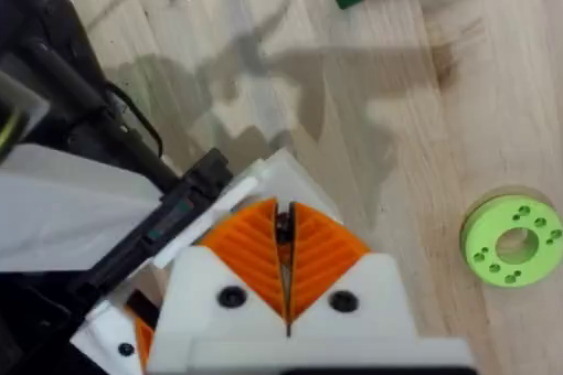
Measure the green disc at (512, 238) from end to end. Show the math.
True span ≈ 8.9 cm
Edge pixels: (498, 196), (527, 283)
Span in pixels = √((527 - 498)² + (283 - 196)²) = 92 px
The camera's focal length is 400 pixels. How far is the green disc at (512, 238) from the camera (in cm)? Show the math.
Distance = focal length · true span / span in pixels = 400 · 8.9 / 92 = 38.7 cm
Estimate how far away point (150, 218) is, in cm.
19.9
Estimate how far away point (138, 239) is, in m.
0.204
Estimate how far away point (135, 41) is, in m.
0.366
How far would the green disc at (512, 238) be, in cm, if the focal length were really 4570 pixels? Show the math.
Distance = focal length · true span / span in pixels = 4570 · 8.9 / 92 = 442.1 cm
